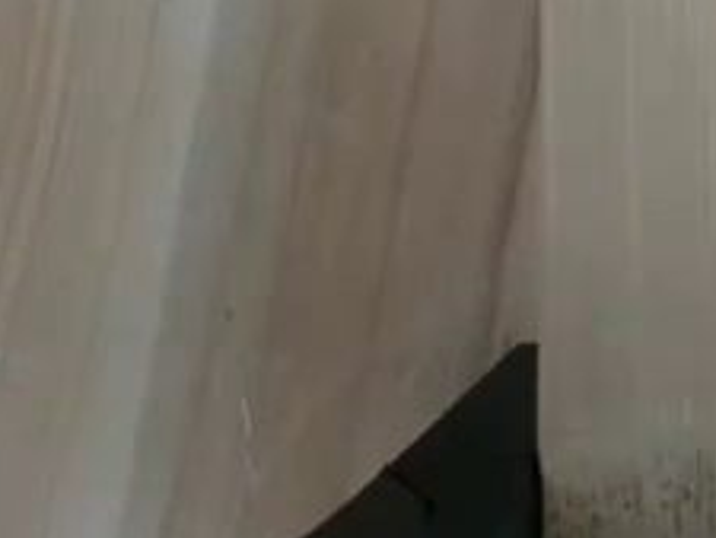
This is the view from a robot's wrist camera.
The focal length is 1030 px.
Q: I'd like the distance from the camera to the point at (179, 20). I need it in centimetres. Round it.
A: 10 cm
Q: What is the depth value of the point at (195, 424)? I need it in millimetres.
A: 110 mm
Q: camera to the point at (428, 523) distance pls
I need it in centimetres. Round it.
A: 7 cm
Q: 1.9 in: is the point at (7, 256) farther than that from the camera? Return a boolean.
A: true
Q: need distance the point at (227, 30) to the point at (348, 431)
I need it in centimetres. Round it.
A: 4 cm
